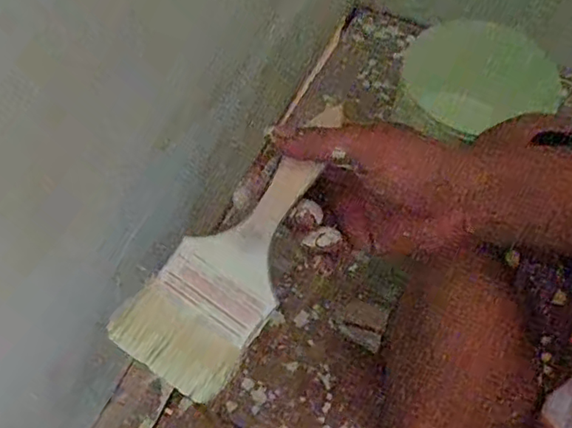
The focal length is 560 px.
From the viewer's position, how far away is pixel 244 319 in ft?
1.081

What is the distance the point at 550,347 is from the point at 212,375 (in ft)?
0.791

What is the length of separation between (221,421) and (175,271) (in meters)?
0.272

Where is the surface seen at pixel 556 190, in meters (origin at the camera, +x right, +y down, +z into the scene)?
(0.174, -0.015, 0.361)

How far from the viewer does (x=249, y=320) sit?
32.9cm

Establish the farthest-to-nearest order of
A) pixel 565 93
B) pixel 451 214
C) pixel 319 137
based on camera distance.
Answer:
pixel 565 93 > pixel 451 214 > pixel 319 137

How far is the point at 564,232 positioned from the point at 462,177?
7.5 cm

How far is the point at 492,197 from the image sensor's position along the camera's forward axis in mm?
381

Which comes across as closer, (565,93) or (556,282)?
(556,282)

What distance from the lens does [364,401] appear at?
0.560m

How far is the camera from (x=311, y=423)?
0.550 m

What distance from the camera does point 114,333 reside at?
33.3cm

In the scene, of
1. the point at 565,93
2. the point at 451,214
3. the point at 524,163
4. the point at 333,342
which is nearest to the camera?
the point at 524,163

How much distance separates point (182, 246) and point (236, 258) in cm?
3.2

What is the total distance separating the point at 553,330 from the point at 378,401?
0.214 m

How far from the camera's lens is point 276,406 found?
0.558m

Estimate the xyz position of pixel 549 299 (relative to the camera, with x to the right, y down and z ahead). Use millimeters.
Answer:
(184, 60, 390)

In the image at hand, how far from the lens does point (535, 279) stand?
39.1 centimetres

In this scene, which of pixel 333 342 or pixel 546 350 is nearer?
pixel 546 350

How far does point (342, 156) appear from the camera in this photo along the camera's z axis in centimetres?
30.9

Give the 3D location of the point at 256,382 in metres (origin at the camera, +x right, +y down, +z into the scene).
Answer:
(-0.030, 0.171, 0.567)

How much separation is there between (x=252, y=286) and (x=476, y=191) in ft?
0.556
